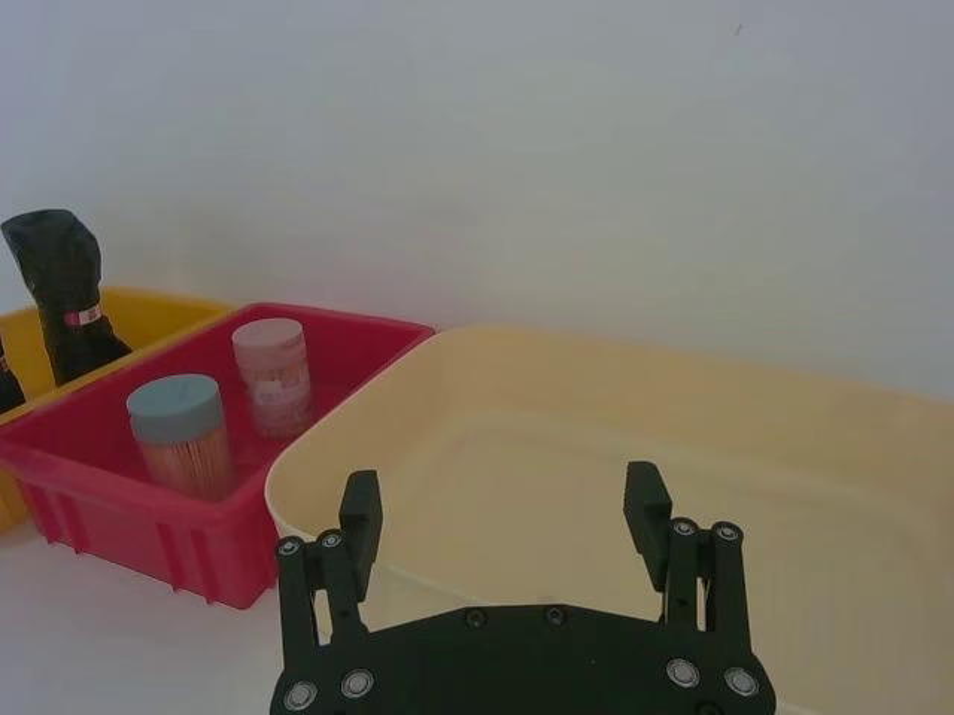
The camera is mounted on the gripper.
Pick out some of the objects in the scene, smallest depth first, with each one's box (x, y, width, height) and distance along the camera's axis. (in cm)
red plastic bin: [0, 304, 434, 305]; 30.1 cm
toothpick container: [127, 374, 107, 126]; 32.6 cm
black wrapped bottle: [0, 210, 130, 176]; 40.7 cm
toothpick container: [233, 317, 82, 122]; 41.0 cm
beige plastic bin: [267, 326, 687, 389]; 42.9 cm
yellow plastic bin: [0, 287, 231, 245]; 53.7 cm

